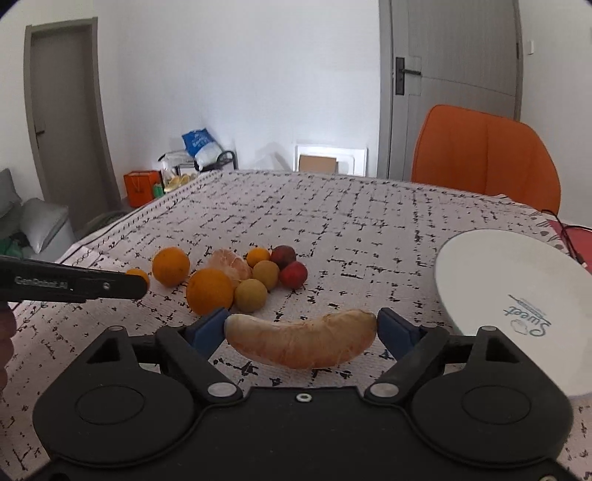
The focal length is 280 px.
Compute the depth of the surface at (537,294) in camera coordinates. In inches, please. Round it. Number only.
8
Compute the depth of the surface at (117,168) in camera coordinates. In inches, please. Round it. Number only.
84
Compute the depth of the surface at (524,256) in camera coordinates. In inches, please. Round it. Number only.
9
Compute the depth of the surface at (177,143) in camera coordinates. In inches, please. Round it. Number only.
78
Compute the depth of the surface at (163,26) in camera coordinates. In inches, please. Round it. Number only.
57
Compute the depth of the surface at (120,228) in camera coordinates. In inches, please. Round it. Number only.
14
